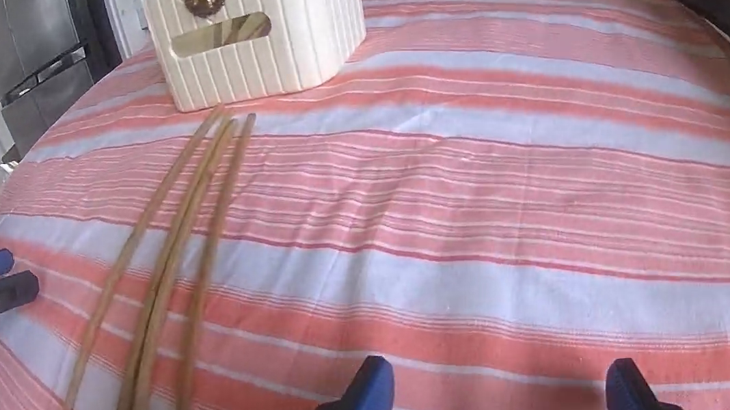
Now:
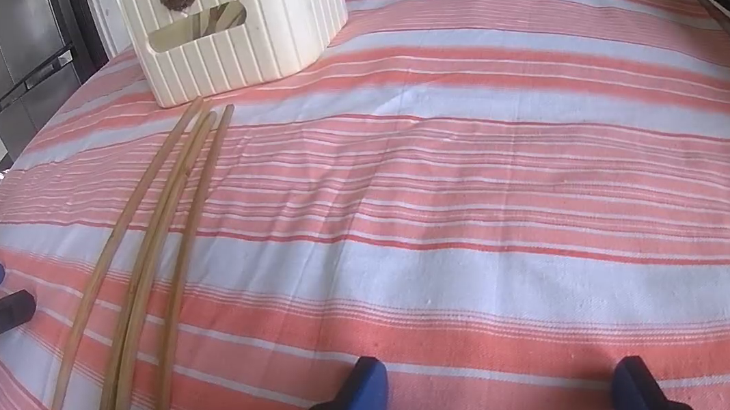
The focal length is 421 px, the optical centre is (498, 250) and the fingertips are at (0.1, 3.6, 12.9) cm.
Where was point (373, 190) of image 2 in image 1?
[395, 204]
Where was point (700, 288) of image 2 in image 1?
[698, 303]
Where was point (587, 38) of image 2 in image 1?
[597, 64]
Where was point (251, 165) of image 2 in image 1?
[274, 174]
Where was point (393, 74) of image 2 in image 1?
[412, 93]
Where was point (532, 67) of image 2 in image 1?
[545, 92]
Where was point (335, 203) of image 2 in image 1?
[357, 214]
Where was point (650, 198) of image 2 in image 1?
[654, 220]
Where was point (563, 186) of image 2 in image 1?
[573, 206]
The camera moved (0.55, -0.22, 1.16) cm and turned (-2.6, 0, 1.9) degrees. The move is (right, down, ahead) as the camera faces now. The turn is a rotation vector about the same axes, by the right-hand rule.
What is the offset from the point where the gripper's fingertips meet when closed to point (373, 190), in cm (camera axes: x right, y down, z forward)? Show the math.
In image 1: (395, 204)
Lens distortion: too large to triangulate
Depth by eye: about 17.1 cm
Right of the camera: about -5.3 cm
Down from the camera: about -2.6 cm
From the fingertips = (right, down, depth) - fingertips = (-5.3, -2.6, 17.1) - (0.1, 3.6, 12.9) = (-5.4, -6.2, 4.2) cm
Between the fingers? no
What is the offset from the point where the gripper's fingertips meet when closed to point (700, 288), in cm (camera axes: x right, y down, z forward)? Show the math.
In image 1: (698, 303)
Lens distortion: too large to triangulate
Depth by eye: about 13.5 cm
Right of the camera: about 7.1 cm
Down from the camera: about 1.3 cm
From the fingertips = (right, down, depth) - fingertips = (7.1, 1.3, 13.5) - (0.1, 3.6, 12.9) = (7.0, -2.3, 0.6) cm
Between the fingers? no
